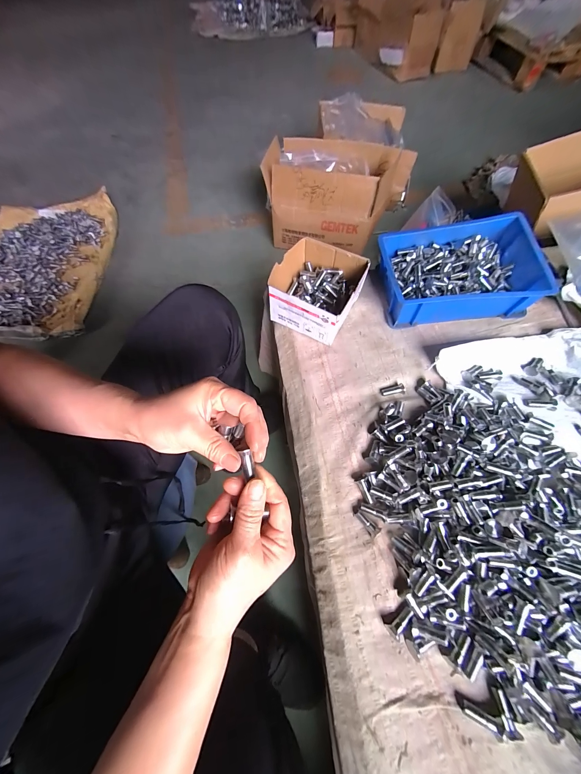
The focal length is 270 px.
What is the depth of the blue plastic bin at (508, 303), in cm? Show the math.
Endpoints: (383, 291), (548, 263)
Physical size ≈ 30.7 cm
Size in pixels = √((548 − 383)² + (291 − 263)²) = 167 px
Distance = focal length × physical size ÷ size in pixels = 270 × 30.7 ÷ 167 = 49.6 cm
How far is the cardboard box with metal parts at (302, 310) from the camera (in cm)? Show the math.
Endpoints: (332, 246), (294, 331)
Physical size ≈ 16.9 cm
Size in pixels = √((332 − 294)² + (331 − 246)²) = 93 px
Distance = focal length × physical size ÷ size in pixels = 270 × 16.9 ÷ 93 = 49.1 cm
